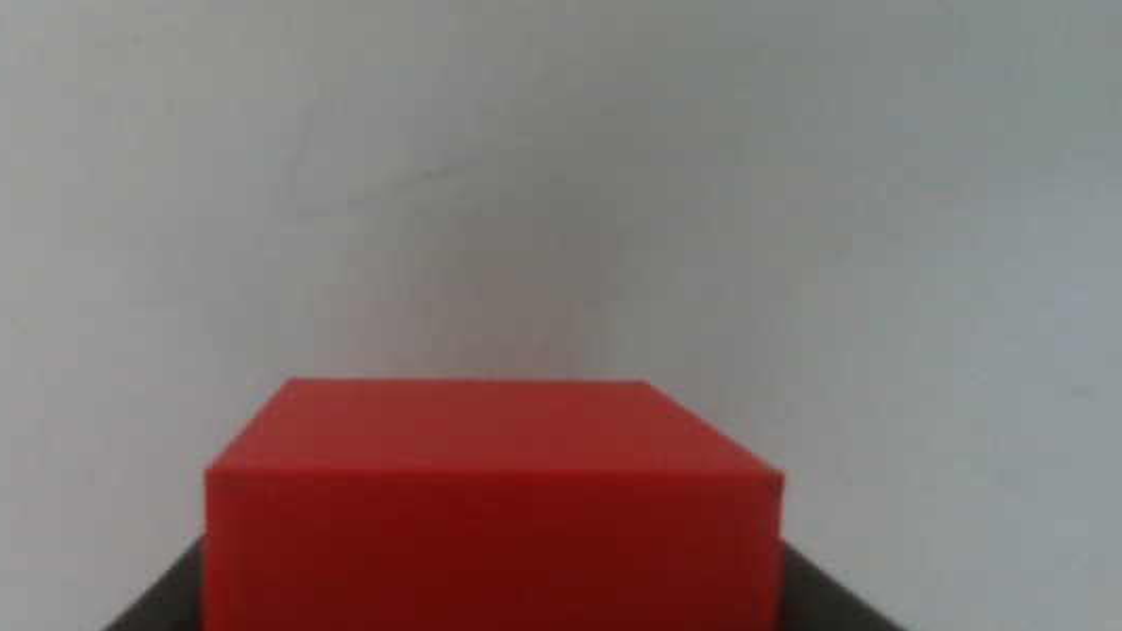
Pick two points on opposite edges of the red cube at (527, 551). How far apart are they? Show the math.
Real size ≈ 5.4 cm
Edges: (205, 551), (779, 551)
Size in pixels = 779 - 205 = 574 px
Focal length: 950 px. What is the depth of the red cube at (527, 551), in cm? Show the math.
Depth = focal length * real size / size in pixels = 950 * 5.4 / 574 = 8.9 cm
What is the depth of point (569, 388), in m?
0.144
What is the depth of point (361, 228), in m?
0.159
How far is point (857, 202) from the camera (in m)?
0.165
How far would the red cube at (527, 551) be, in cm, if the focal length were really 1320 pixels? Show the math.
Depth = focal length * real size / size in pixels = 1320 * 5.4 / 574 = 12.4 cm
